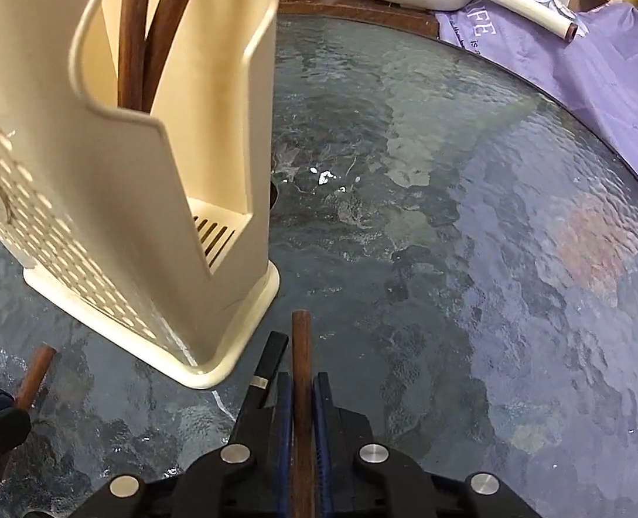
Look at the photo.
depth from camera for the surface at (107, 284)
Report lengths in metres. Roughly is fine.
0.07 m
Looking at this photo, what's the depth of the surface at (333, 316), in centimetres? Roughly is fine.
15 cm
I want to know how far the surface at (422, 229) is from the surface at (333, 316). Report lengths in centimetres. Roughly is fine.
7 cm
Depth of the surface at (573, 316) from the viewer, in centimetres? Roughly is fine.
15 cm
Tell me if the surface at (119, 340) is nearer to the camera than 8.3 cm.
no
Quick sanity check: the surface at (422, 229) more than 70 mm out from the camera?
yes
